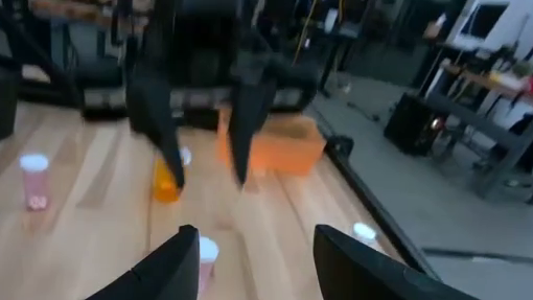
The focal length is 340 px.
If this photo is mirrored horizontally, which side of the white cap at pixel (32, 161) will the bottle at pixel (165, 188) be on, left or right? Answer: left
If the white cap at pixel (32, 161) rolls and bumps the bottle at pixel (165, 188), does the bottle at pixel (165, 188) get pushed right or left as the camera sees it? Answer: right
